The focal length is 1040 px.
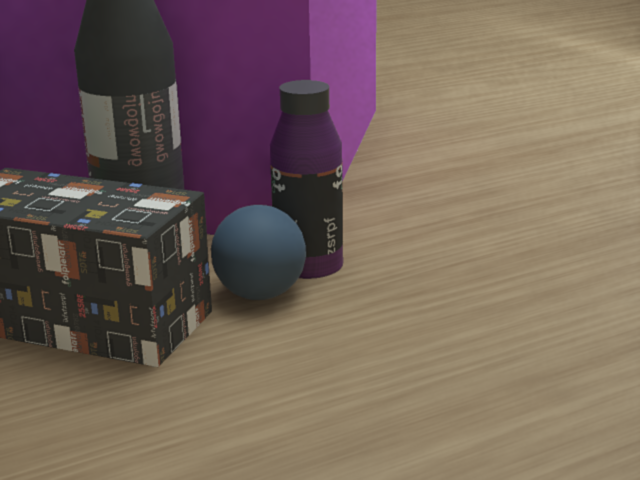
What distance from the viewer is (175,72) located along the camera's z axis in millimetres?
672

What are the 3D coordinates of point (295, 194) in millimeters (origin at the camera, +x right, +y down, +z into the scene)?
(-15, -28, 628)

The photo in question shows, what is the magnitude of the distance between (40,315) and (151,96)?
0.149 meters

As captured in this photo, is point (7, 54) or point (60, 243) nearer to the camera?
point (60, 243)

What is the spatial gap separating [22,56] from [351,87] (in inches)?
10.17

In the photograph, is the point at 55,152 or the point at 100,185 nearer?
the point at 100,185

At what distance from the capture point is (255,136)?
679 millimetres

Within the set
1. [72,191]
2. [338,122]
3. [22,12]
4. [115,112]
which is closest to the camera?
[72,191]

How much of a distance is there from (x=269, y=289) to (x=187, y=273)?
5.4cm

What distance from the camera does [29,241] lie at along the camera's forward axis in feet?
1.810

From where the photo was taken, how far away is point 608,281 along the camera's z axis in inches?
25.17

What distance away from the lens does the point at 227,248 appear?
23.49 inches

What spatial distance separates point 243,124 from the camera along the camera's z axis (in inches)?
26.67

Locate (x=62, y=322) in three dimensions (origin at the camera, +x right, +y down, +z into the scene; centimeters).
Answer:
(-14.1, 4.5, 56.6)

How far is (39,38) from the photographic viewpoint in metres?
0.680

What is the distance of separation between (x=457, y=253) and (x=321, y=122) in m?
0.134

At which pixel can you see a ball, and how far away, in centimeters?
(258, 252), 59.1 centimeters

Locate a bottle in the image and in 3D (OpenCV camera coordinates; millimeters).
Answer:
(309, 174), at (-6, -39, 622)

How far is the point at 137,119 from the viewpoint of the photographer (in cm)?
62.7
